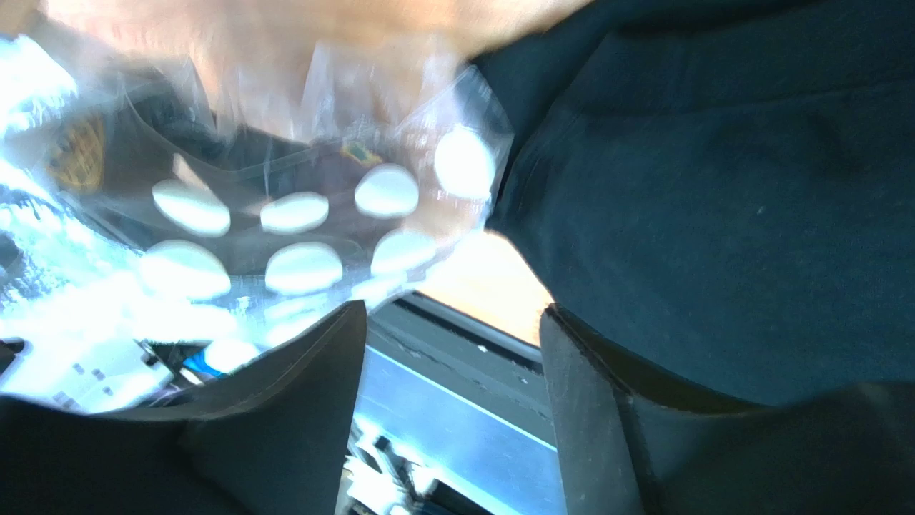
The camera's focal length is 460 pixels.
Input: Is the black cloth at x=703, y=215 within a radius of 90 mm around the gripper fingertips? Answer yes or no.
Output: no
